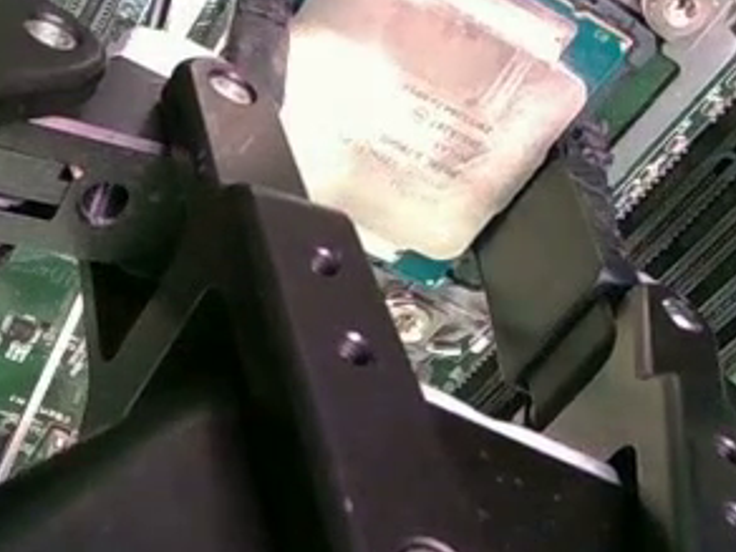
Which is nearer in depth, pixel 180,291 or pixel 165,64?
Closer: pixel 180,291
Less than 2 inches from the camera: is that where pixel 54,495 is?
No
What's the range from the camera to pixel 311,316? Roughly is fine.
That's 3 inches.
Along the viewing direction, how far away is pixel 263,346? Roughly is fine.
Maybe 3 inches.
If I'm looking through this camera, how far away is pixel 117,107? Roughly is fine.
Approximately 4 inches.
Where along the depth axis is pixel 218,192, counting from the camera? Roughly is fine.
About 4 inches from the camera.
